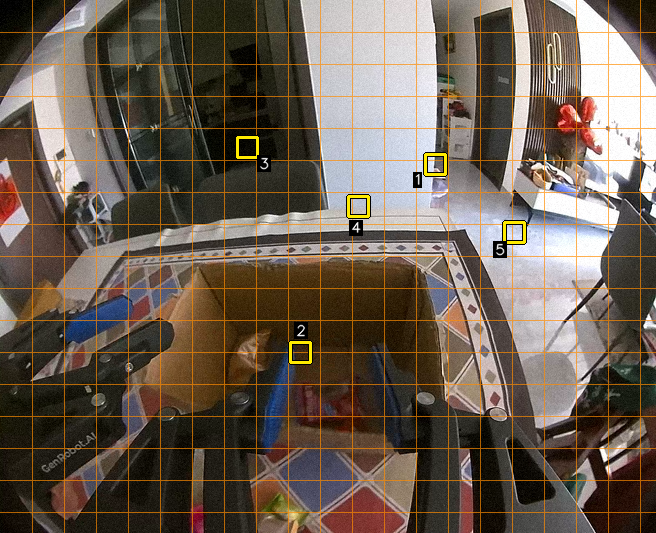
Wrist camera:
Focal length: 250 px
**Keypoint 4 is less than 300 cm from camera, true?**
yep

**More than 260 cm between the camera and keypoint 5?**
nope

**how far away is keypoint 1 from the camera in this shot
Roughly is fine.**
around 266 cm

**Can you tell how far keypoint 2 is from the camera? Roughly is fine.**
around 32 cm

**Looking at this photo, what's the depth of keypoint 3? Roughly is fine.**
around 284 cm

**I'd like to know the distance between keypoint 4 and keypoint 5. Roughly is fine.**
around 136 cm

